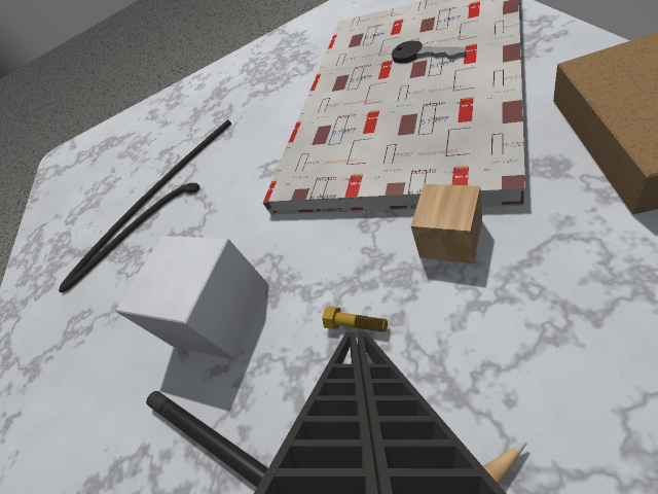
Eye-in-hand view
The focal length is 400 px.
In this image, the depth of the key at 418,50 is roughly 26.4 cm.
distance from the bolt at 352,320 to the book at 409,113 is roughly 13.3 cm
The Euclidean distance from the pen at 208,438 to the cube at 447,222 measures 13.3 cm.
The distance between the lens and the cube at 447,222 is 16.5 cm.
Subtracting the depth of the bolt at 352,320 from that of the point at 144,94 gives 212.6 cm.
Of the book at 409,113 and the pen at 208,438, the more distant from the viewpoint is the book.
In this photo, of the point at 523,39 and the point at 192,169, the more distant one is the point at 192,169.
